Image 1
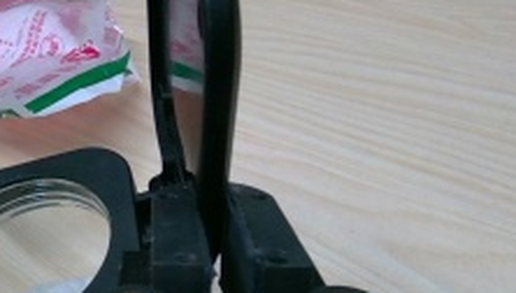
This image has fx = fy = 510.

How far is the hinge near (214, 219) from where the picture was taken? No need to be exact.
about 9 centimeters
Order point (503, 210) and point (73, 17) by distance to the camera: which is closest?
point (503, 210)
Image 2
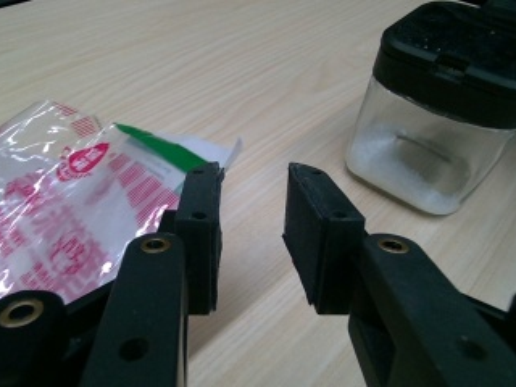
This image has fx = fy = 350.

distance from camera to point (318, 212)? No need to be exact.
about 8 centimeters
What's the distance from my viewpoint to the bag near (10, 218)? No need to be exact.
about 15 centimeters
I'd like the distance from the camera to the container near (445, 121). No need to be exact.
about 17 centimeters
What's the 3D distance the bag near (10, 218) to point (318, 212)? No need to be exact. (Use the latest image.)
about 14 centimeters
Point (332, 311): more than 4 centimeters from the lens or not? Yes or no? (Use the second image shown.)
yes
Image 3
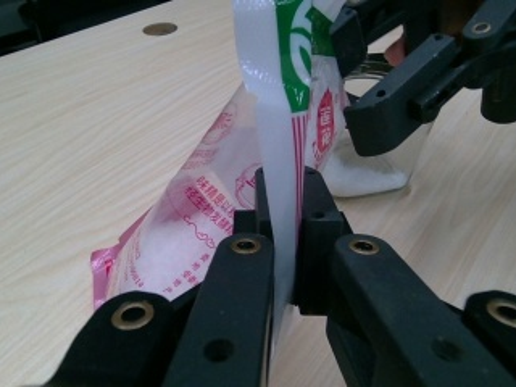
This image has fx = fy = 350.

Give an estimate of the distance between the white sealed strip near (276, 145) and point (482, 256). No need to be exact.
about 22 centimeters
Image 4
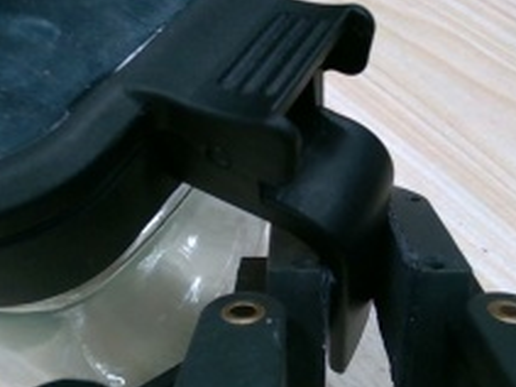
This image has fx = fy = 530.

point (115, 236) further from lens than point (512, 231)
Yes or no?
no
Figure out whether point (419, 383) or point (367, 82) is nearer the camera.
point (419, 383)
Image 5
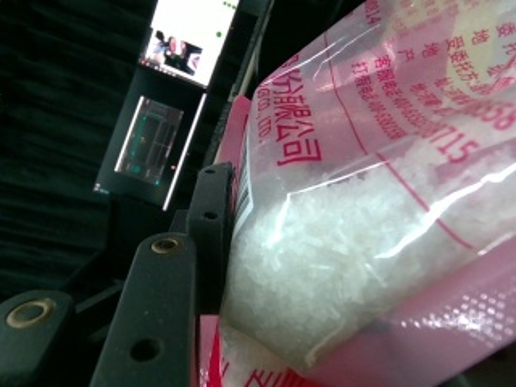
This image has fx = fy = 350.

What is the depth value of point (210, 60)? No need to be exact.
about 152 centimeters
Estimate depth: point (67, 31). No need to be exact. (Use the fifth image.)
about 172 centimeters
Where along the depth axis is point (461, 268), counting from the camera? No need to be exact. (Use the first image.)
about 22 centimeters
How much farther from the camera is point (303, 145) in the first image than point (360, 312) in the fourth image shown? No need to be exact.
19 centimeters
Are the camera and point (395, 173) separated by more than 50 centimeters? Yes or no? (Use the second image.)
no
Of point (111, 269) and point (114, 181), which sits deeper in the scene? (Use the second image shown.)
point (114, 181)
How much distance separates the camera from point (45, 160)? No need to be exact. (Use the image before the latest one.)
about 6 centimeters
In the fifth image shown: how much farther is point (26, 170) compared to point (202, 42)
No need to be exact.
about 34 centimeters
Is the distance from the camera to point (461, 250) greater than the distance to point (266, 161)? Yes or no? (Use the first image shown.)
no
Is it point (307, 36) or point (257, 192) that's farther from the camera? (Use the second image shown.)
point (307, 36)
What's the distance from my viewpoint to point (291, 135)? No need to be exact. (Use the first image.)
about 28 centimeters
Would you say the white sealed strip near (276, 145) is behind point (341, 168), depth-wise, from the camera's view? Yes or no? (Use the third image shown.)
no
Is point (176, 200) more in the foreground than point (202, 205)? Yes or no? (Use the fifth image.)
no
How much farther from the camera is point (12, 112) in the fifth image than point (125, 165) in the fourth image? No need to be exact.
171 centimeters
